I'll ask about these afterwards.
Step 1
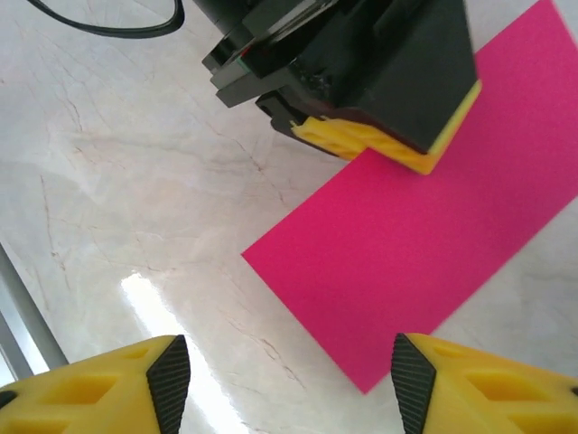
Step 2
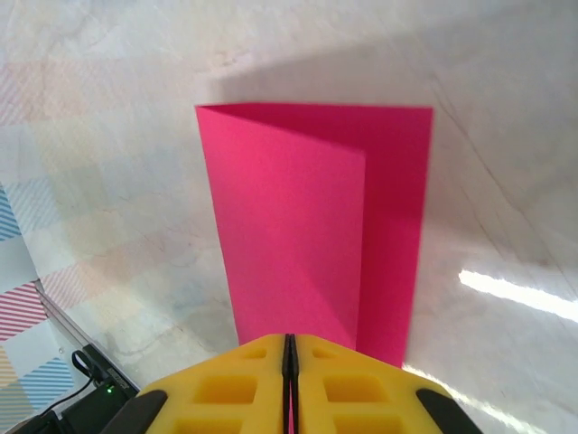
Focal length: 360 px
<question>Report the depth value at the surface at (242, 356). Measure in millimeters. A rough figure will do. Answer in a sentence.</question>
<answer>Its depth is about 76 mm.</answer>
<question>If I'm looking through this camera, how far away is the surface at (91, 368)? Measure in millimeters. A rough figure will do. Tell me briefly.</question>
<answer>Around 472 mm.</answer>
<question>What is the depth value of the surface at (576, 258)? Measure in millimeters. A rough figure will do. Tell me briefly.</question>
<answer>Around 88 mm.</answer>
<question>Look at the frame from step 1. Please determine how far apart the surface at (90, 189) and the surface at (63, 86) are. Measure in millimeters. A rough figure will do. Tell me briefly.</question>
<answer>approx 82 mm</answer>
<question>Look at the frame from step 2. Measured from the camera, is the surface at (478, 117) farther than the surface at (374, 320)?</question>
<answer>No.</answer>
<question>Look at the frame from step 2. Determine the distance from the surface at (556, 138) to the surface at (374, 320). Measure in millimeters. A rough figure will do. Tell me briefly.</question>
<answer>Estimated: 80 mm.</answer>
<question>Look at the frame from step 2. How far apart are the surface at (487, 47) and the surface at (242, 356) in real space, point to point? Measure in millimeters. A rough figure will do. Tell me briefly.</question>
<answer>Best guess: 92 mm.</answer>
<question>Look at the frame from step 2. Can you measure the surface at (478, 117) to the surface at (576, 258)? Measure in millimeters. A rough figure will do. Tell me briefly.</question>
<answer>Roughly 43 mm.</answer>
